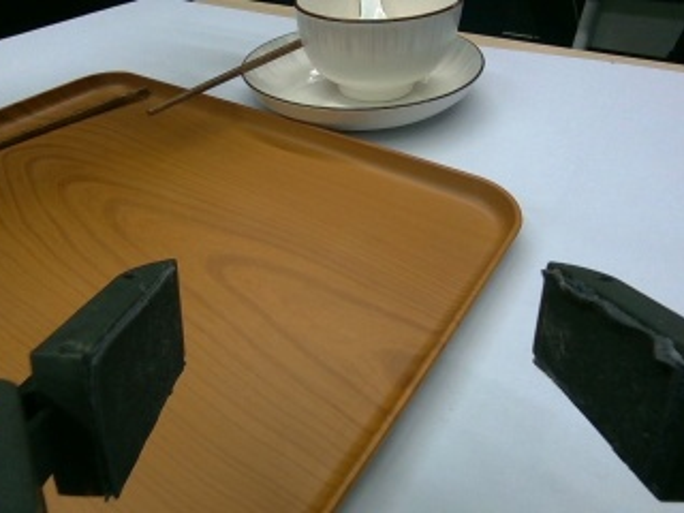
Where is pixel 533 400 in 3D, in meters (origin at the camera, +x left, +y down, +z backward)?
(-0.069, 0.052, -0.172)

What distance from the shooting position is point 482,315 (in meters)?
0.202

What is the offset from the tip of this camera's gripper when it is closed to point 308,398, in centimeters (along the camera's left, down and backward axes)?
(1.5, 4.6, -5.8)

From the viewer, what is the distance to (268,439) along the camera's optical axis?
0.522 ft

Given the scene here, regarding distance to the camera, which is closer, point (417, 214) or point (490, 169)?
point (417, 214)

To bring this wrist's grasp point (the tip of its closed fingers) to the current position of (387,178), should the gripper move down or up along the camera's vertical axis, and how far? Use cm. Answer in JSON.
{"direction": "up", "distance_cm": 5.3}

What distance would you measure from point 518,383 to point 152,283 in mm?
144

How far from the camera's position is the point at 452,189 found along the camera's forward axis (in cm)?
26.3

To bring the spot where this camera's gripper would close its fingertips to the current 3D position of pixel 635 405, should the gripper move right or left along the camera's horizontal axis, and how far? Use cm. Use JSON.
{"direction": "right", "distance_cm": 4.2}

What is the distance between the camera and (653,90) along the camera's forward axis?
0.362 metres

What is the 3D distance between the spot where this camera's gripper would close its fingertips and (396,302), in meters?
0.096

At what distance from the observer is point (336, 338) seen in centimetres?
19.1

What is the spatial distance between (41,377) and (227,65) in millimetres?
428

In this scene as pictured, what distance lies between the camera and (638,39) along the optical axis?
4.346 feet

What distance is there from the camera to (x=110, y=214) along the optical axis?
25.6cm

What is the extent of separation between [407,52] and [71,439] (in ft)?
0.951

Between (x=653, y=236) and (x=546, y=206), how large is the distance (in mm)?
51

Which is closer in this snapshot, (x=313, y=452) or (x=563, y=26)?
(x=313, y=452)

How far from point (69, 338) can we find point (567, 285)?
84mm

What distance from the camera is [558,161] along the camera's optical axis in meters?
0.293

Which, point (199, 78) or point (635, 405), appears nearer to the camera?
point (635, 405)

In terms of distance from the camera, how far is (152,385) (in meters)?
0.080

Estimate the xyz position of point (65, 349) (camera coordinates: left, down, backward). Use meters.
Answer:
(0.038, 0.013, -0.062)

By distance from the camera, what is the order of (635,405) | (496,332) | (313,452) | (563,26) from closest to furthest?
(635,405) < (313,452) < (496,332) < (563,26)

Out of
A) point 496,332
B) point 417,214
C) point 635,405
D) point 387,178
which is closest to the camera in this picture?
point 635,405

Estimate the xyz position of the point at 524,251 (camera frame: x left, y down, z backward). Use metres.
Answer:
(-0.089, -0.003, -0.232)

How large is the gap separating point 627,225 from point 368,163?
0.469ft
